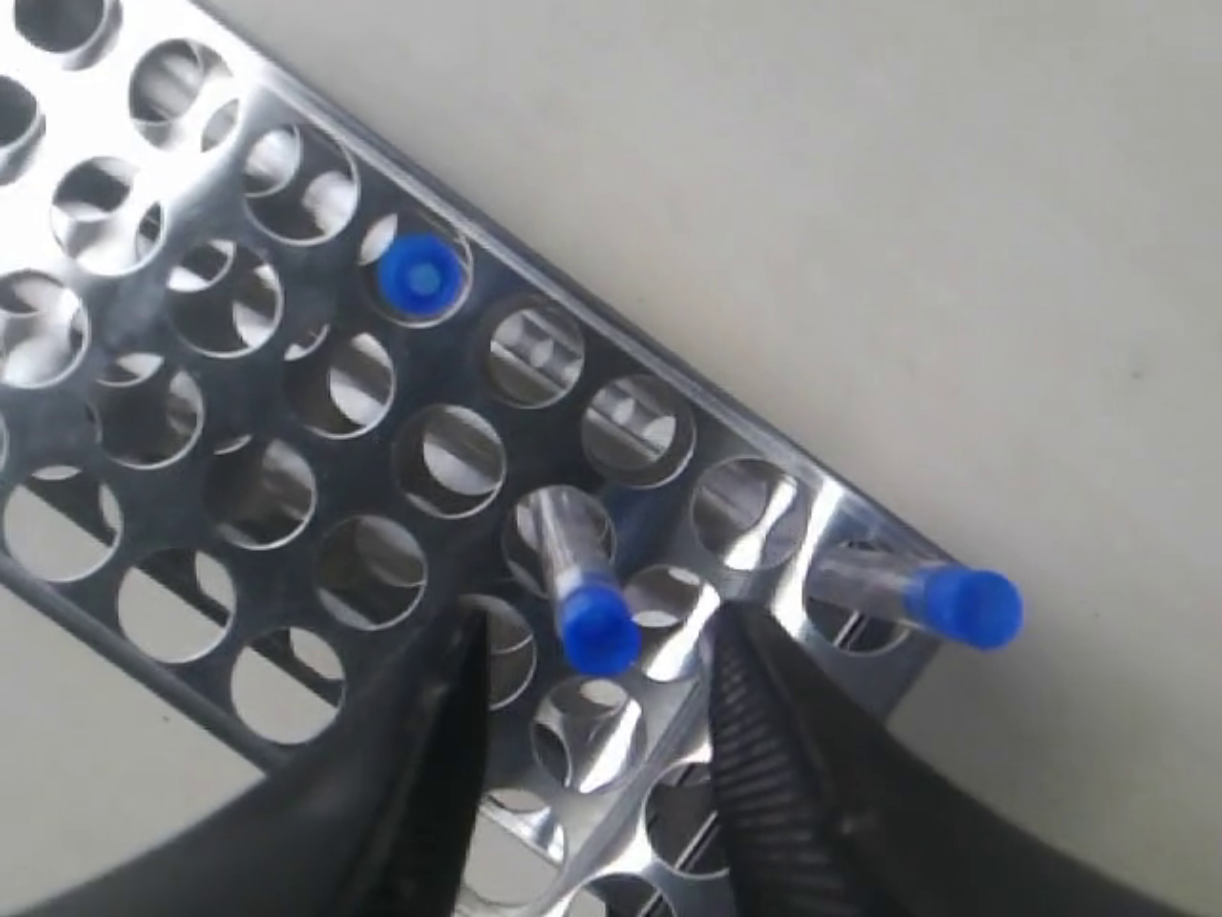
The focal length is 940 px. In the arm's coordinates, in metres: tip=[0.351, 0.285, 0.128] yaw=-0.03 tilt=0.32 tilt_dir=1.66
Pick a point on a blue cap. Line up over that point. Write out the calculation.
Blue cap: pixel (600, 635)
Where the gripper would land: (608, 620)
Offset right in the image ~ -0.001 m
Offset up in the image ~ -0.003 m
Image right, in the arm's axes = (cos(yaw), sin(yaw)) = (cos(-0.03), sin(-0.03)) = (1.000, -0.030)
Image up, in the arm's axes = (-sin(yaw), cos(yaw)) = (0.030, 1.000)
Move = offset right * image right + offset up * image up = -0.001 * (1.000, -0.030) + (-0.003) * (0.030, 1.000) = (-0.001, -0.003) m
Target = tip + move = (0.351, 0.285) + (-0.001, -0.003) = (0.350, 0.282) m
Length of the move = sqrt((-0.001)**2 + (-0.003)**2) = 0.003 m
Lined up to begin with (within 0.02 m)? 0.003 < 0.02, so yes
